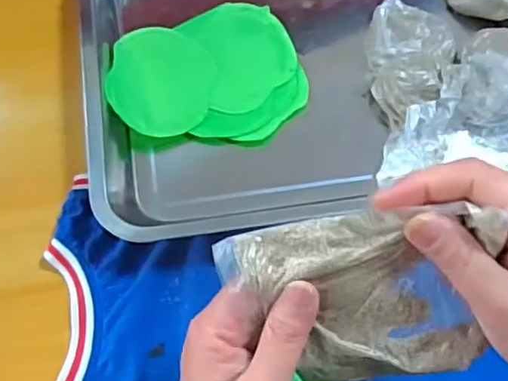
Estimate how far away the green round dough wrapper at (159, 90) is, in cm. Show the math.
Edge pixels: (159, 27), (159, 140)
Real span ~ 8.5 cm
Apparent span = 140 - 27 = 113 px
Focal length ~ 590 px
Depth = focal length * real span / apparent span = 590 * 8.5 / 113 = 44.4 cm
